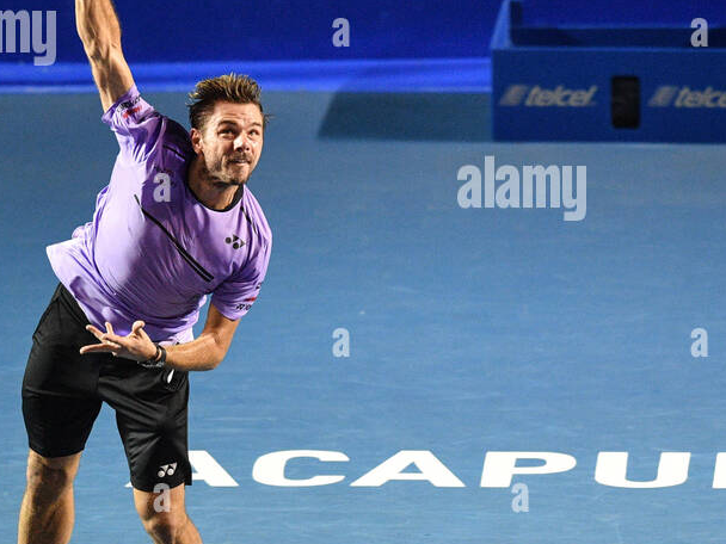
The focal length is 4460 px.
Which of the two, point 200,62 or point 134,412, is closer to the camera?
point 134,412

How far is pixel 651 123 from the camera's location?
26373 mm

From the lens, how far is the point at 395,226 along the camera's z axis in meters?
22.4

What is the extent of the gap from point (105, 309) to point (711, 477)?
4.36m

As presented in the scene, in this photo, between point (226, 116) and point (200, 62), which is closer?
point (226, 116)

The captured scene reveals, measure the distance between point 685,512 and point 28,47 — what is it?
17.3 meters

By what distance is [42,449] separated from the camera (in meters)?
11.3

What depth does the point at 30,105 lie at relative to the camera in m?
28.5

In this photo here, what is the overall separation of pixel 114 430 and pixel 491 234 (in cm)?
624

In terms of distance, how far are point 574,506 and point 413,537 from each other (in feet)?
2.54

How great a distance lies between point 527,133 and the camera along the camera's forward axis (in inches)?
1038

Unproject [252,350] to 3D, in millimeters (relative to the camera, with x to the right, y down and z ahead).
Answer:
(-446, 316, 18061)

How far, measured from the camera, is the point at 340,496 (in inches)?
572

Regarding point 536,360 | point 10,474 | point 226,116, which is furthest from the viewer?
point 536,360

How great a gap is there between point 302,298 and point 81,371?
339 inches

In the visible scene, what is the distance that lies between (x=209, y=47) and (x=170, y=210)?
20028mm

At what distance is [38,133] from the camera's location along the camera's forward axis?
26.9 metres

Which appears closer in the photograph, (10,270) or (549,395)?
(549,395)

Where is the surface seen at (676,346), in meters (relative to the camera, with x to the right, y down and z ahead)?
(1.28, 0.30, 18.14)

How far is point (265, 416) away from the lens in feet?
53.4

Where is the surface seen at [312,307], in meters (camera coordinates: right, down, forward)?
(-0.22, 0.15, 19.40)

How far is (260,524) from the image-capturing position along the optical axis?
45.9 ft

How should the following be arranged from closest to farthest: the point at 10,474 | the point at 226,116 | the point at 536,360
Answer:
the point at 226,116, the point at 10,474, the point at 536,360
